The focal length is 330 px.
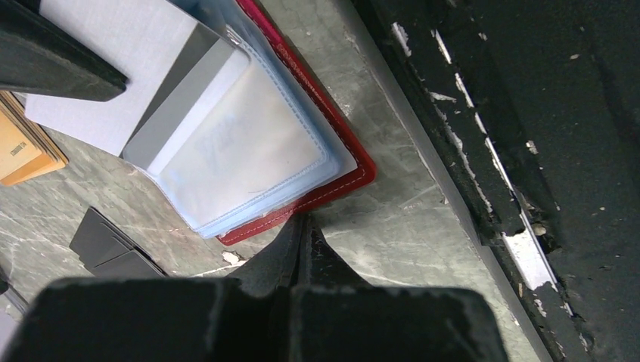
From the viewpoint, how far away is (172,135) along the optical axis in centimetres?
13.2

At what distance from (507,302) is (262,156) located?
12.0cm

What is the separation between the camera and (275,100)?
0.112 metres

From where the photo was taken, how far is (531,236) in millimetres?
115

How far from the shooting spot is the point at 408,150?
0.114 m

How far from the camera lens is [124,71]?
111 mm

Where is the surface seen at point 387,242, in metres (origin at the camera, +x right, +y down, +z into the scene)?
(0.029, 0.027, 0.142)

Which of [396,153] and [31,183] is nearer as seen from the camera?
[396,153]

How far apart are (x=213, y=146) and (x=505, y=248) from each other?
0.119m

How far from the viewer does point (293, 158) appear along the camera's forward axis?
12.0cm

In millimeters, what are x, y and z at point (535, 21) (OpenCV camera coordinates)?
(54, -40, 81)

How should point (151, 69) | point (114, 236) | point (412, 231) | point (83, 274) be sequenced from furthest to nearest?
point (83, 274) → point (114, 236) → point (412, 231) → point (151, 69)

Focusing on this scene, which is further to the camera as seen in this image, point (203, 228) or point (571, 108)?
point (203, 228)

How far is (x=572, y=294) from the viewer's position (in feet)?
0.403

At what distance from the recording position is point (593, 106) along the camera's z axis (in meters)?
0.086

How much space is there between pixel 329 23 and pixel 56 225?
278 mm

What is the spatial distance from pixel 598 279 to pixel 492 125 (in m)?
0.072

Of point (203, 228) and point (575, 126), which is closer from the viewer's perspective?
point (575, 126)

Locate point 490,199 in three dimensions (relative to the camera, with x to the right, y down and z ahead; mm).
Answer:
(59, 7, 112)

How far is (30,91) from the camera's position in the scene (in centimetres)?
10.6

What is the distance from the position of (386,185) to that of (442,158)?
23 mm

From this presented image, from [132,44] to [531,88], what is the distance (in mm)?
121

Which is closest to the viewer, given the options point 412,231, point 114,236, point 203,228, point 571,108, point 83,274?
point 571,108
